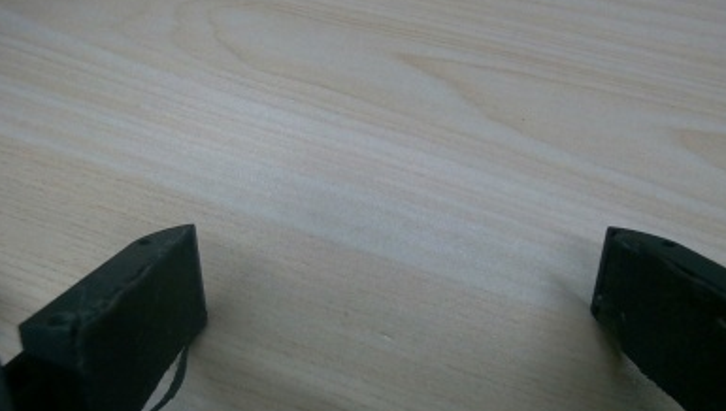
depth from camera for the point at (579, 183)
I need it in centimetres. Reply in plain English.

The range from the camera to the point at (579, 183) is 11.4 cm.

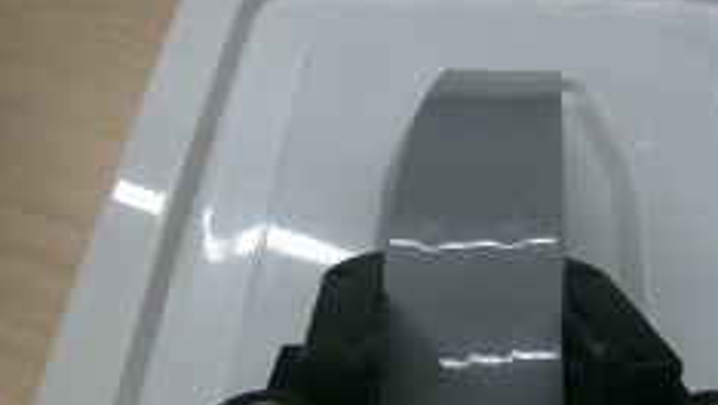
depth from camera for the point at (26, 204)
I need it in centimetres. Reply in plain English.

The range from the camera to the point at (26, 204) is 19.5 cm.

